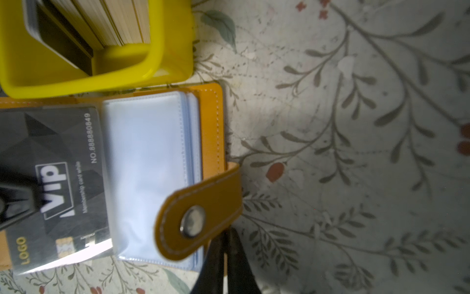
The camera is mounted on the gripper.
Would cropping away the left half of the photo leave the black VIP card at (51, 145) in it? No
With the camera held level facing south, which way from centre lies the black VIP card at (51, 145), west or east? East
